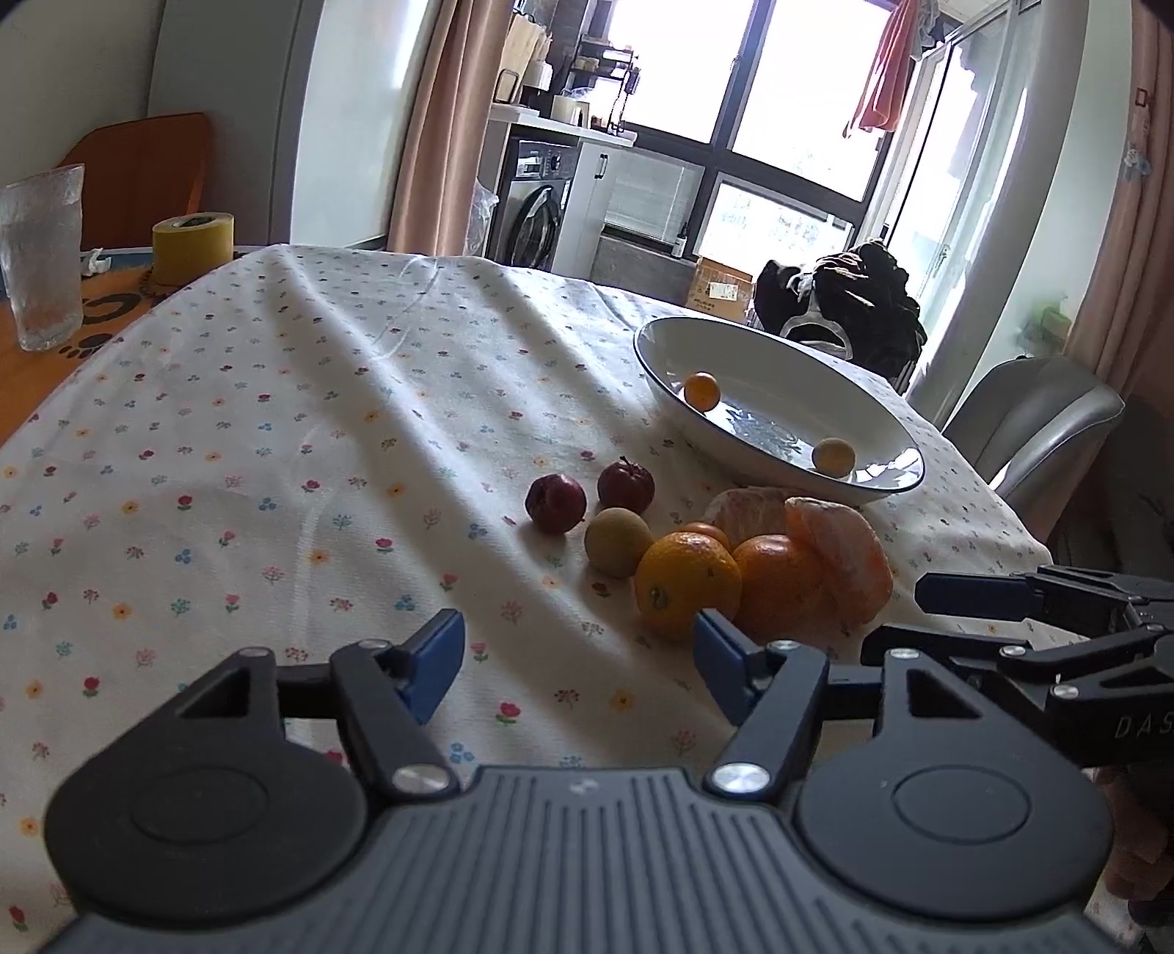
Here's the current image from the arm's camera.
Measured side to side, is the dark red fruit located at <556, 501> larger than 50 millimetres? Yes or no?
=> no
Okay, the orange located at <687, 574> versus the yellow tape roll: which one's closer to the camera?
=> the orange
Q: distance between the yellow tape roll located at <189, 246> and the dark red fruit located at <556, 501>?
=> 399 millimetres
What's the distance to the dark red fruit located at <556, 501> from the camera position?
=> 217 millimetres
How distant is the orange located at <687, 574> from the bowl located at <784, 395>?
=> 259 millimetres
